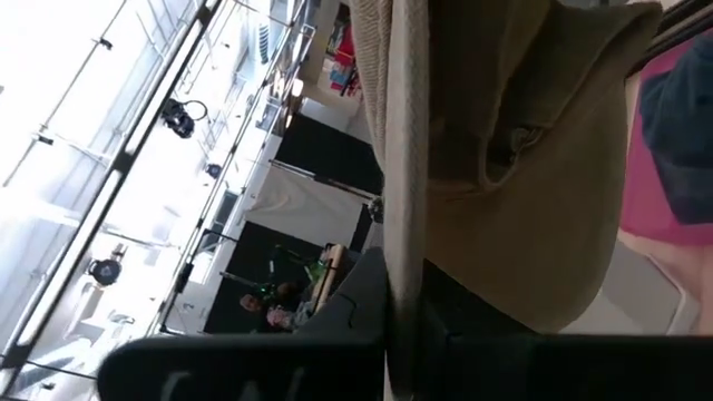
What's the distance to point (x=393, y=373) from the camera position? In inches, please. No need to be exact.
3 in
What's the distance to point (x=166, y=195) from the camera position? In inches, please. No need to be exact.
174 in
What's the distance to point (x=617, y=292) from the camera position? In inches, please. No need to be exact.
14 in
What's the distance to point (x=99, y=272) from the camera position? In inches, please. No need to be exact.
152 in
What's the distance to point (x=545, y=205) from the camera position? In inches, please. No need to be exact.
6 in
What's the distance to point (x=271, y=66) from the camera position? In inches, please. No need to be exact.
202 in
